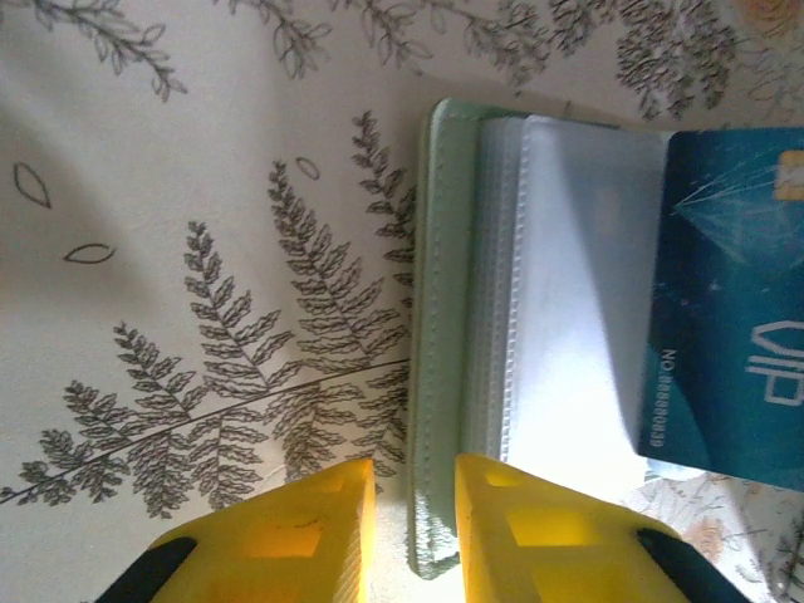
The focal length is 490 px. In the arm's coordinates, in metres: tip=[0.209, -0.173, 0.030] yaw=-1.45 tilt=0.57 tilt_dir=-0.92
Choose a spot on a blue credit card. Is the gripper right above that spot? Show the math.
Blue credit card: pixel (735, 289)
Going straight down, the gripper lands at: (377, 445)
Gap right in the image: about 0.081 m
Gap up in the image: about 0.031 m
Image right, in the arm's axes = (cos(yaw), sin(yaw)) = (cos(-1.45), sin(-1.45)) = (0.121, -0.993)
Image up, in the arm's axes = (-sin(yaw), cos(yaw)) = (0.993, 0.121)
Move = gap right * image right + gap up * image up = 0.081 * (0.121, -0.993) + 0.031 * (0.993, 0.121) = (0.041, -0.077) m
New position = tip + move = (0.209, -0.173) + (0.041, -0.077) = (0.250, -0.250) m
Distance to move = sqrt(0.041^2 + (-0.077)^2) = 0.087 m
Lined up (within 0.02 m)? 0.087 >= 0.02, so no
